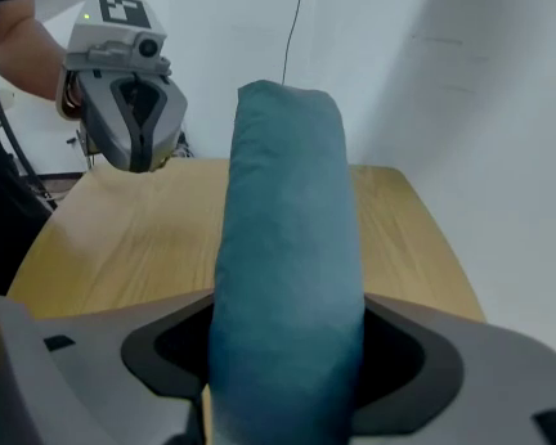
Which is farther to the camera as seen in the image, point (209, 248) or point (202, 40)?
point (202, 40)

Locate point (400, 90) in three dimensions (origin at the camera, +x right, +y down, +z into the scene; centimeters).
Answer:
(24.0, -25.5, 28.6)

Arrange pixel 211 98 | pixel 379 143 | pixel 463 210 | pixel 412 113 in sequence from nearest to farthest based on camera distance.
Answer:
pixel 463 210
pixel 412 113
pixel 379 143
pixel 211 98

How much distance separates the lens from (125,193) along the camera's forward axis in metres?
0.27

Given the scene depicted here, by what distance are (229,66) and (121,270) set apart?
0.98m

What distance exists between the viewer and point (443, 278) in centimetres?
20.8

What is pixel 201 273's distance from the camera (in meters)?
0.21

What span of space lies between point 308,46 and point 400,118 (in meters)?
0.71

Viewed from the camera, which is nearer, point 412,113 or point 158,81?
point 158,81

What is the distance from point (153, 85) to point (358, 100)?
511 mm

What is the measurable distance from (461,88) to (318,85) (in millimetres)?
713

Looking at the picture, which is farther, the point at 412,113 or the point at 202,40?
the point at 202,40

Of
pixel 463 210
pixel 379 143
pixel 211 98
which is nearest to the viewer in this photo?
pixel 463 210

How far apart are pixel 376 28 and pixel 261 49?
605 mm

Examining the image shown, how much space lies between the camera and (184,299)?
0.283ft

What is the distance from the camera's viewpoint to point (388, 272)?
0.713ft

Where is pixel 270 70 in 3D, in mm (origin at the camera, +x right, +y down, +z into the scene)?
(-45, -725, 766)

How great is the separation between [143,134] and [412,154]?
392mm

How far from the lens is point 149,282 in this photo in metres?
0.19

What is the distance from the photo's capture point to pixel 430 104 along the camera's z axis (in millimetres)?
227

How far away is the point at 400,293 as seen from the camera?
0.654 ft

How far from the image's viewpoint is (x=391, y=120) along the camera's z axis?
1.102 feet

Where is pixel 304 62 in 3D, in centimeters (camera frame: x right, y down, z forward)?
(11.4, -74.9, 72.7)
